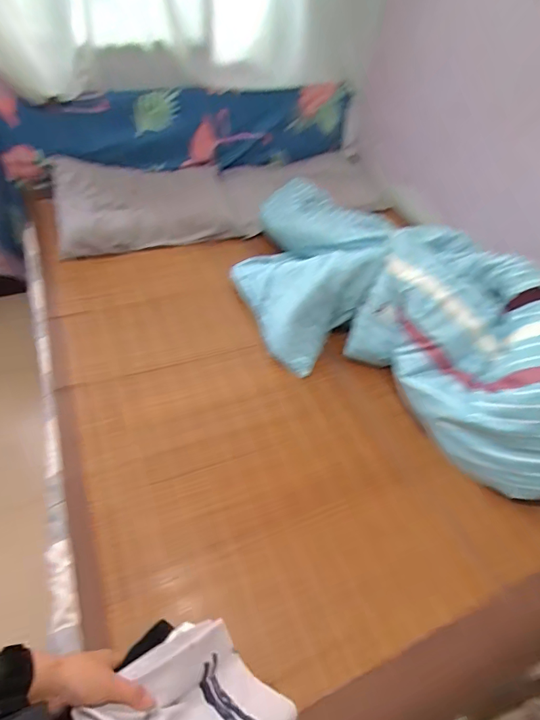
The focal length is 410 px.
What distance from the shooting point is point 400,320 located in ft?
3.59

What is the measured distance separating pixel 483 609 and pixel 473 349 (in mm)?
580

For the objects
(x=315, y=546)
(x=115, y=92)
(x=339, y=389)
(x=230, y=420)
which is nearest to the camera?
(x=315, y=546)

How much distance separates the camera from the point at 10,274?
1938 millimetres

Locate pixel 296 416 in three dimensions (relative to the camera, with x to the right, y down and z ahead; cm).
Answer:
(6.8, 14.5, 104.1)

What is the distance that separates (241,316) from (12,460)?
93.8 centimetres

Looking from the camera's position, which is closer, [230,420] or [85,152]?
[230,420]

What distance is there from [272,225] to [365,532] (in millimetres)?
1148

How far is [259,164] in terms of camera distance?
1961mm

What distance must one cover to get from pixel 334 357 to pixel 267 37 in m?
1.19

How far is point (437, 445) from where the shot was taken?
1019 mm

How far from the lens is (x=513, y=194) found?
5.935ft

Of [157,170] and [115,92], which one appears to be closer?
[115,92]

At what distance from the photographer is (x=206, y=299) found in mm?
1374

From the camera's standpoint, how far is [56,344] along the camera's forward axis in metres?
1.19

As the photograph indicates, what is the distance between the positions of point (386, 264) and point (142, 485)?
33.80 inches

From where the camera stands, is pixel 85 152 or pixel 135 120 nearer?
pixel 135 120

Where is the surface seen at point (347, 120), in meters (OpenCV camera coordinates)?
(0.379, -1.175, 1.997)

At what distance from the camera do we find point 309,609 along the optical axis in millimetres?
768

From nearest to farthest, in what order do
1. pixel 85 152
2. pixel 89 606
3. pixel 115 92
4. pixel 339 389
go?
pixel 89 606 → pixel 339 389 → pixel 115 92 → pixel 85 152

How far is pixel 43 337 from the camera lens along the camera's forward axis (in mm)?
1181

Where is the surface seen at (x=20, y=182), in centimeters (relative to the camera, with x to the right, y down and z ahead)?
(-98.4, -70.2, 160.7)

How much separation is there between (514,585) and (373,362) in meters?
0.62
